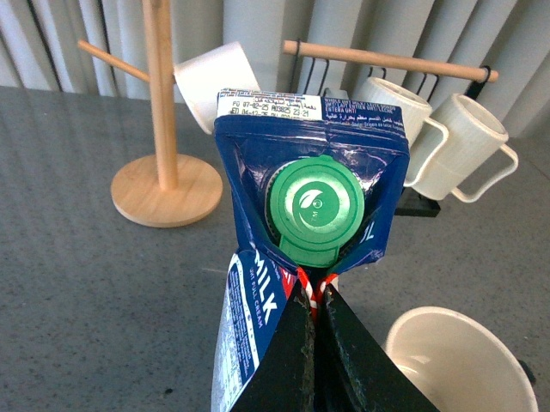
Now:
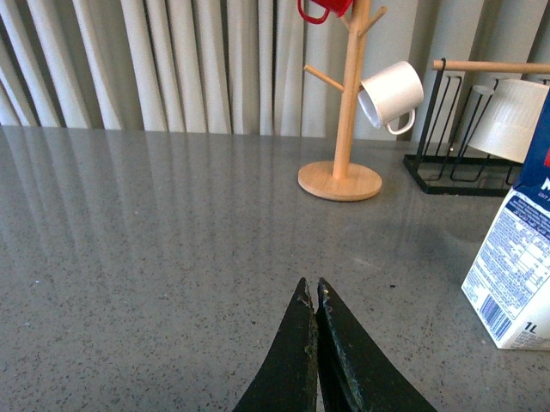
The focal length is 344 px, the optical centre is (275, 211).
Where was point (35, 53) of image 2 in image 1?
out of view
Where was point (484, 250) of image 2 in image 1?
hidden
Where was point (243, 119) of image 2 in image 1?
[69, 73]
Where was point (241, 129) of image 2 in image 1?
[69, 85]
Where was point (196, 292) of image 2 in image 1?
out of view
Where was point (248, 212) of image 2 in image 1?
[16, 253]
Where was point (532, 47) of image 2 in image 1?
[423, 19]
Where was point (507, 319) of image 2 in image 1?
out of view
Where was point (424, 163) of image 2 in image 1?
hidden
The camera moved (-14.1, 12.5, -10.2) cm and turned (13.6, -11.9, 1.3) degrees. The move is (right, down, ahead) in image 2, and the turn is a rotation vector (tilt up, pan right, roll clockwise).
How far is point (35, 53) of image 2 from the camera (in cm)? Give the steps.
In image 1: out of view, so can't triangulate
Depth by eye ≈ 68.4 cm
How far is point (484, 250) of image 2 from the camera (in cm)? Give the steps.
In image 1: hidden, so can't triangulate
Depth by eye ≈ 29.6 cm
